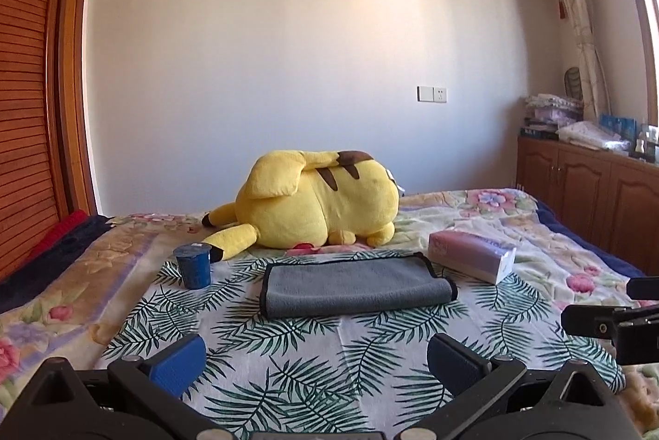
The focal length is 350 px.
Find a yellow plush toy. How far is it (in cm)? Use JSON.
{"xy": [316, 204], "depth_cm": 74.6}
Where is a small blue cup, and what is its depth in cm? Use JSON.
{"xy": [194, 266], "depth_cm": 53.4}
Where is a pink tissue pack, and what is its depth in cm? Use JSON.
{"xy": [471, 255], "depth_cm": 55.4}
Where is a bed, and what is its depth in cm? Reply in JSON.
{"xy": [38, 307], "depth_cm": 43.4}
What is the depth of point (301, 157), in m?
0.745
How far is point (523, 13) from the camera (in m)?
1.380
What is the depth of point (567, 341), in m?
0.367
